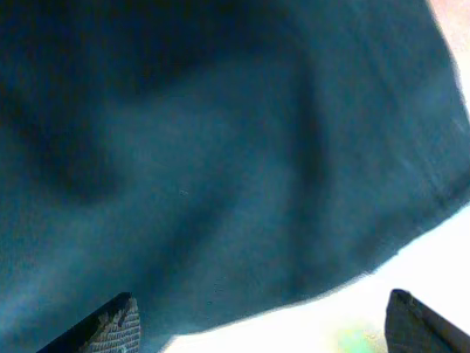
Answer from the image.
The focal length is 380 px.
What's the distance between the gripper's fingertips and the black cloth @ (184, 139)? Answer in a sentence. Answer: Distance from the claw tips to the black cloth is estimated at 2.2 in.
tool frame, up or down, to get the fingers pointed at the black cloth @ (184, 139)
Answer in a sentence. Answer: To aim directly at the black cloth @ (184, 139), the end effector must shift, in its own frame, up.
